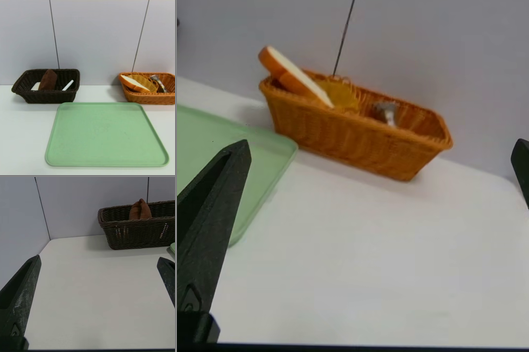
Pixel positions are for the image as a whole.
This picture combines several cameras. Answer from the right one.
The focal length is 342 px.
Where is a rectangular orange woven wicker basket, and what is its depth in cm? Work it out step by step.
Position in the image: (353, 131)
Edges: (261, 92), (437, 154)
Apparent size = sqrt((437 - 261)**2 + (154 - 92)**2) = 187 px
Physical size ~ 26.0 cm
Depth = focal length * physical size / apparent size = 342 * 26.0 / 187 = 47.6 cm
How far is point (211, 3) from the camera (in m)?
0.611
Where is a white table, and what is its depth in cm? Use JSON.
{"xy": [379, 268], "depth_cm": 34.2}
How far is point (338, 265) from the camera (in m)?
0.328
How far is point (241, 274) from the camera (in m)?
0.286
